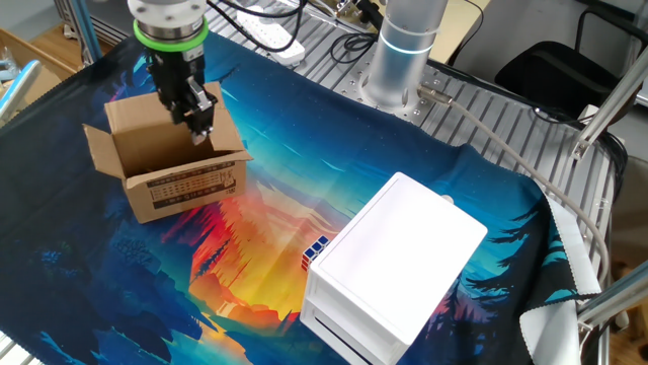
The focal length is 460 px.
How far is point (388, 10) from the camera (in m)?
0.994
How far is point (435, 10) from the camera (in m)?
0.942
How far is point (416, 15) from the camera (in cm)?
94.7
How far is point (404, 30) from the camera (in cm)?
98.0
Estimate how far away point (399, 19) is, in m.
0.970
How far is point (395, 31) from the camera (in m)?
0.995
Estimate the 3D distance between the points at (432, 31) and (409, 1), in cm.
9.4
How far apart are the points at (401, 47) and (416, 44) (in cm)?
3.3
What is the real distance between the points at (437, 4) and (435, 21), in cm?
4.4
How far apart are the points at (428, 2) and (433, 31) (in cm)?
8.4
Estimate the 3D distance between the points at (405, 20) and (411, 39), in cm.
4.4
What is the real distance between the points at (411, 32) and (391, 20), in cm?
5.2
